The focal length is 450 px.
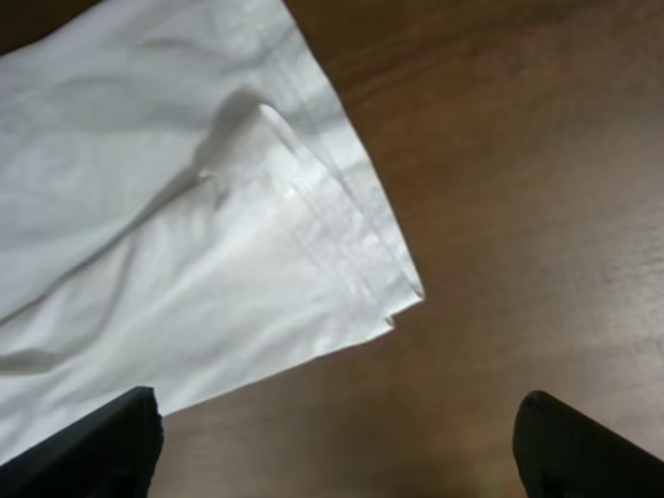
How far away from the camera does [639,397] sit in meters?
0.28

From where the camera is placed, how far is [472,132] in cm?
24.7

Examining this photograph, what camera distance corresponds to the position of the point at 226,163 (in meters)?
0.28

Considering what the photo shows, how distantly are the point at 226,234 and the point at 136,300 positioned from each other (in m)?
0.09

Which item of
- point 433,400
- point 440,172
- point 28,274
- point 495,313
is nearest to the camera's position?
point 440,172

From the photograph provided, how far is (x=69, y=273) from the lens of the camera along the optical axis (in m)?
0.33

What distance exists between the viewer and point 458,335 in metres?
0.29

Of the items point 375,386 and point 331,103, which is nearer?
point 331,103

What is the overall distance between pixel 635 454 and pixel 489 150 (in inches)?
8.16

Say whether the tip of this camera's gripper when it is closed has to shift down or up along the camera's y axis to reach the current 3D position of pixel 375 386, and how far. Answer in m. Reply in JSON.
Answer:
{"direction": "down", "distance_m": 0.061}

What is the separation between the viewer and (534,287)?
268mm

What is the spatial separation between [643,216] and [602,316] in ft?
0.21

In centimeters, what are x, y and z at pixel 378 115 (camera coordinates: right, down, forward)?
(2.6, -7.6, 25.4)

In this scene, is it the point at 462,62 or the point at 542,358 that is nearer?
the point at 462,62

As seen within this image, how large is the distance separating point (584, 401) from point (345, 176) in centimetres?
21.1

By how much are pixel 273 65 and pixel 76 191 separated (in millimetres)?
162

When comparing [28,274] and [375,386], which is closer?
[375,386]

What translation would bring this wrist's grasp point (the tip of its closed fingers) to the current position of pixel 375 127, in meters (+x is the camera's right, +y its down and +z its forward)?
(0.024, -0.104, 0.161)

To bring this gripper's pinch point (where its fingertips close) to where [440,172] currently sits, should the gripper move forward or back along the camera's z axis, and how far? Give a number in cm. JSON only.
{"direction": "forward", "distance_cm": 16.2}

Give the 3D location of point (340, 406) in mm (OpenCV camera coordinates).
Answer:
(7, 113, 322)

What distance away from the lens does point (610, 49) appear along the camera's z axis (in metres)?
0.22

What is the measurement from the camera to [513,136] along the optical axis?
0.800 feet

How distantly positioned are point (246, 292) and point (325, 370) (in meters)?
0.08

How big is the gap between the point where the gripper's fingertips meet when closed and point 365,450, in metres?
0.26

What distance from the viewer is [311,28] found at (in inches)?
9.68

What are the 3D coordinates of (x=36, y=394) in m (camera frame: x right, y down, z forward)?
(-0.247, 0.122, 0.376)

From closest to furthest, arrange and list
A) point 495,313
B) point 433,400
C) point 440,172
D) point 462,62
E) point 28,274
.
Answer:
point 462,62 < point 440,172 < point 495,313 < point 433,400 < point 28,274
